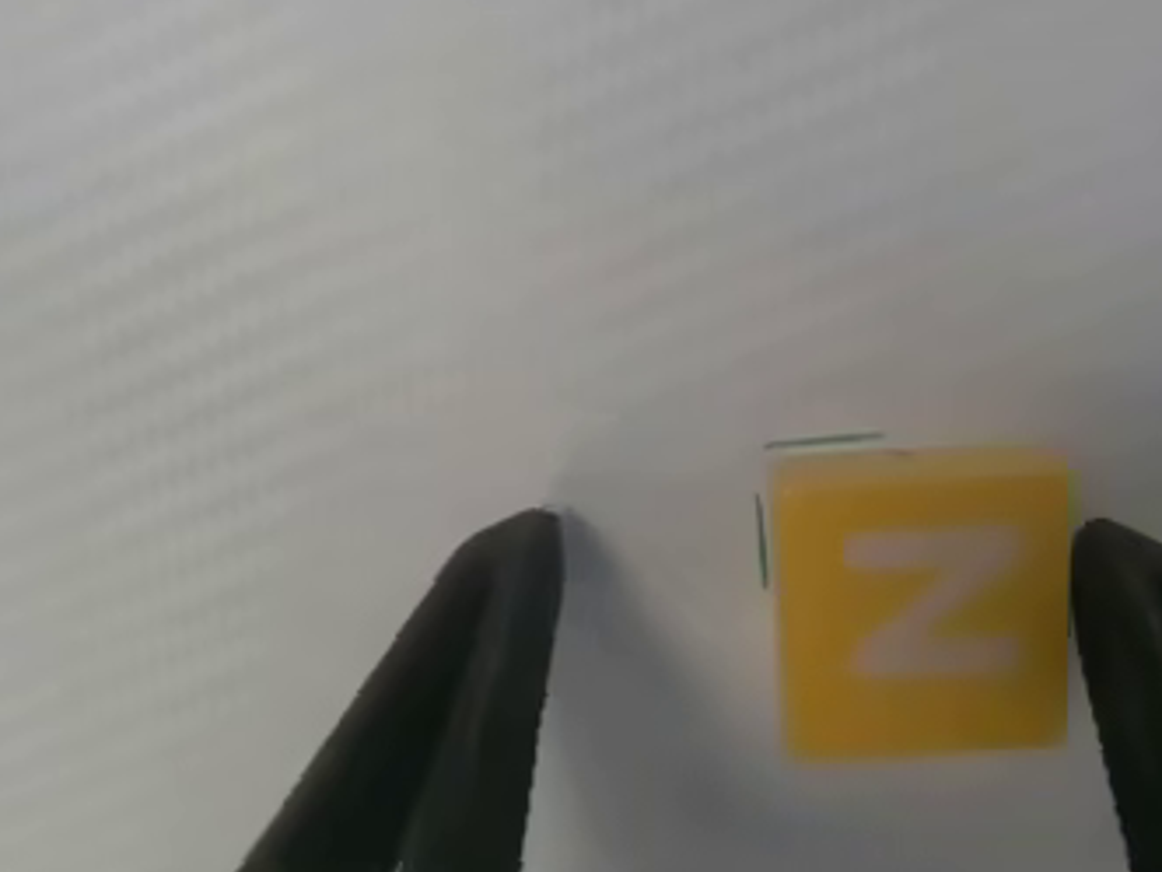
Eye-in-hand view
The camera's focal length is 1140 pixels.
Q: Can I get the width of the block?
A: 29 millimetres.
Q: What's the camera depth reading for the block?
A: 112 millimetres.
